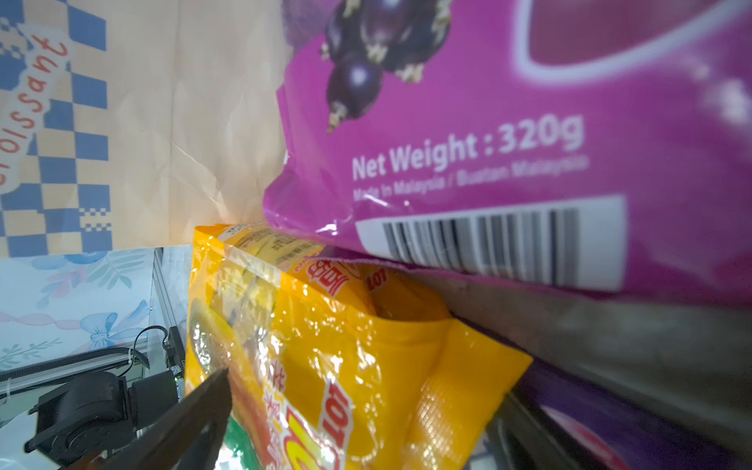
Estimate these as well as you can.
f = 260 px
Input: How far laterally do the gripper fingers have to travel to be aligned with the purple grape packet at (487, 143), in mm? Return JSON. Use signs: + is right.
Output: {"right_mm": 22}
Input: How far laterally do the gripper fingers have to travel to be aligned with the yellow-orange packet at (346, 345), in mm? Return JSON. Positive means right.
Output: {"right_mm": -4}
Input: From what the wrist cam shows, up or down to be dead-on the yellow-orange packet at (346, 345)? Return JSON.
Output: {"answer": "up"}
Input: On the wrist camera, does the arm need to shift up or down to be pointed dead at the purple grape packet at (487, 143)? Return JSON.
Output: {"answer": "up"}
